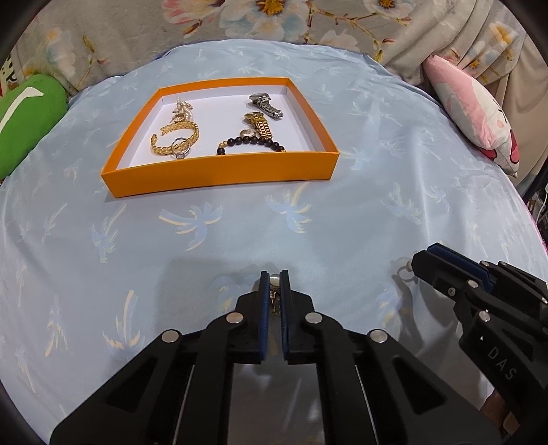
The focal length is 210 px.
Q: Where along the depth axis is pixel (109, 251), counting from the camera in m?
A: 0.128
Q: How far off is pixel (147, 309) from pixel (167, 68) in m?
A: 0.484
Q: Has pixel (284, 262) got more than 0.2 metres of space between it and the camera? (yes/no)
A: No.
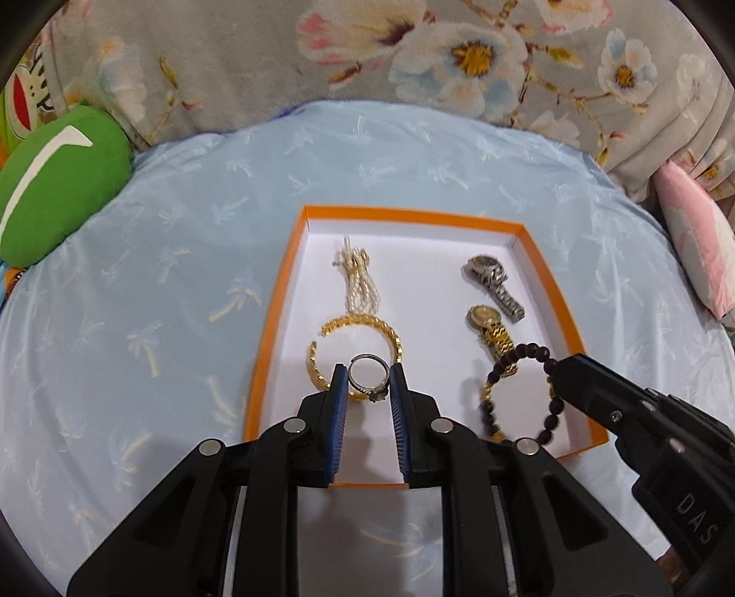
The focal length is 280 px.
Q: Where along the depth axis is pixel (188, 328), counting from the camera in m?
A: 0.180
Q: How far off is pixel (326, 149) from pixel (236, 342) in m?
A: 0.277
Q: Has pixel (256, 458) got more than 0.1 metres of space between it and the camera? (yes/no)
A: No.
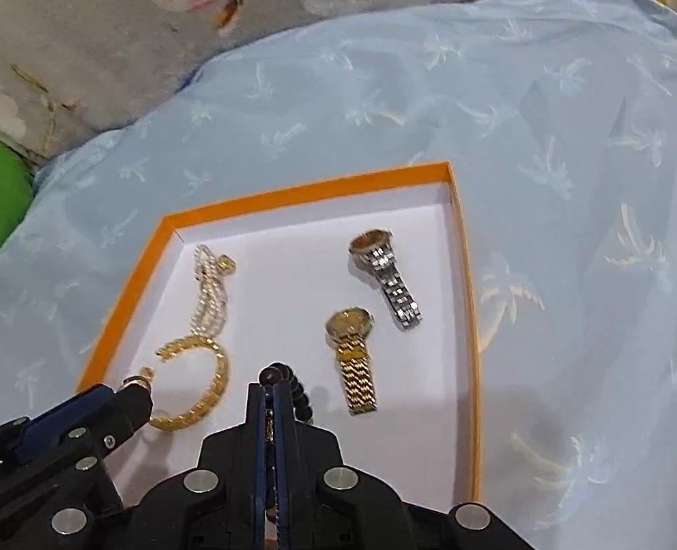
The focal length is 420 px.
Q: Where along the depth axis is pixel (158, 256), counting from the camera in m?
A: 0.284
Q: How far off is pixel (484, 304) from pixel (458, 497) in m?
A: 0.097
Q: Has pixel (114, 86) got more than 0.2 metres of space between it and the camera? (yes/no)
A: Yes.
